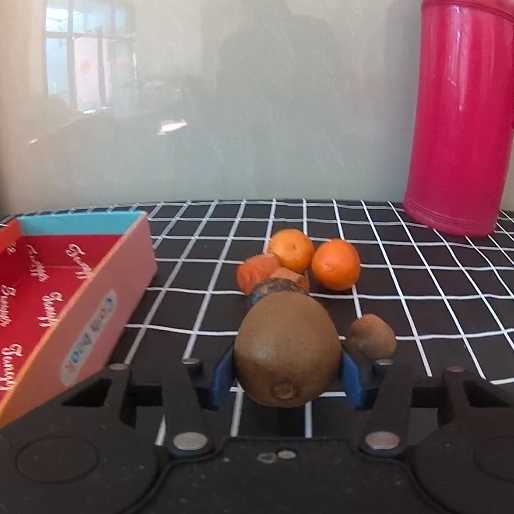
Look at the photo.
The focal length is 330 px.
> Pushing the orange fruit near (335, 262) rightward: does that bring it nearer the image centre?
no
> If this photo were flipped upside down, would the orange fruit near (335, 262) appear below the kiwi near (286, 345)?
yes
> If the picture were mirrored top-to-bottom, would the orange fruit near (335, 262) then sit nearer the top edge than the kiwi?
no
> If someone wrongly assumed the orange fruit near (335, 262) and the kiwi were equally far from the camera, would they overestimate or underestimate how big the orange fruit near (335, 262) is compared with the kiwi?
underestimate
